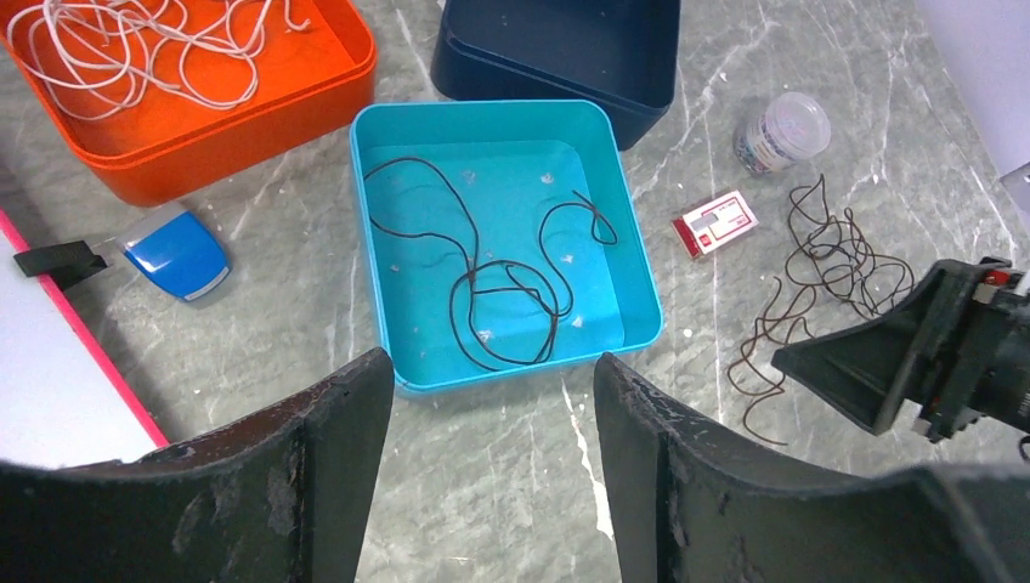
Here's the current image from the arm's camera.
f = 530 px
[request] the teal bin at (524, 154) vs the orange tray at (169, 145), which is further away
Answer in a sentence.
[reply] Between the teal bin at (524, 154) and the orange tray at (169, 145), the more distant from the lens is the teal bin.
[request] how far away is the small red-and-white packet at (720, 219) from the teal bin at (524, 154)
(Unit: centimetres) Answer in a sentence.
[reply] The distance separating the teal bin at (524, 154) and the small red-and-white packet at (720, 219) is roughly 17.5 cm.
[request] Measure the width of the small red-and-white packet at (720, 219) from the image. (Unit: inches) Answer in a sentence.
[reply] Edge to edge, the small red-and-white packet at (720, 219) spans 1.4 in.
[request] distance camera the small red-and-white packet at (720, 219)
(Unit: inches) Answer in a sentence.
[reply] The small red-and-white packet at (720, 219) lies at roughly 17.4 in from the camera.
